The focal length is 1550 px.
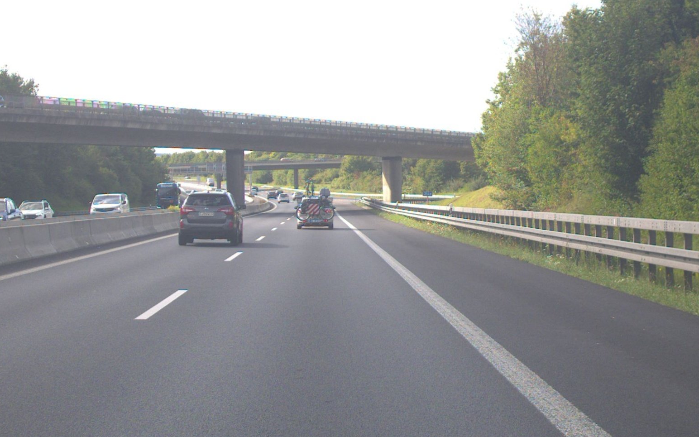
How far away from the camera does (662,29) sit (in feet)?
146

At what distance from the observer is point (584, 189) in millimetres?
62401

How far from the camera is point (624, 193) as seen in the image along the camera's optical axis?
4561 cm

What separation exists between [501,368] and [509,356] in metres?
1.01

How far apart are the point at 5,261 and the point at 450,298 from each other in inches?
481

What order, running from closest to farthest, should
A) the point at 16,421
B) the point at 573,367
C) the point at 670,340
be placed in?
the point at 16,421 < the point at 573,367 < the point at 670,340

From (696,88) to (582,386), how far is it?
2832 cm

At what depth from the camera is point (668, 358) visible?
15.0m

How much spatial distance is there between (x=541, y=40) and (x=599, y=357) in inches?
2332

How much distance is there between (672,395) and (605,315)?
26.4 feet

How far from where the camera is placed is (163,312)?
20.5 metres

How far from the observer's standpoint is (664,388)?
12432mm

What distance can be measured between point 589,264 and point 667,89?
48.3ft

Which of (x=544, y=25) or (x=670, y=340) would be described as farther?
(x=544, y=25)

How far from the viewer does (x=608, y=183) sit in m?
49.3

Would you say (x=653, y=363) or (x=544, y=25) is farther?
(x=544, y=25)

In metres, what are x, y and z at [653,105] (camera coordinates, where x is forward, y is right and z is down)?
(44.35, 8.66, -3.19)

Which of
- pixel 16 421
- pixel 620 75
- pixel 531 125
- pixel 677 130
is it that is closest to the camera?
pixel 16 421

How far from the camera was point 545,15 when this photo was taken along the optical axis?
71.3 meters

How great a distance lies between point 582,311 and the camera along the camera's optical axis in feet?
69.4

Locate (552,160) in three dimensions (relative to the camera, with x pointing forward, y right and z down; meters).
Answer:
(65.15, 8.52, -2.41)

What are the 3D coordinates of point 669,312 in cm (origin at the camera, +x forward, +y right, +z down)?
(2099, 433, 126)

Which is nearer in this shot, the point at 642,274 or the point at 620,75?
the point at 642,274
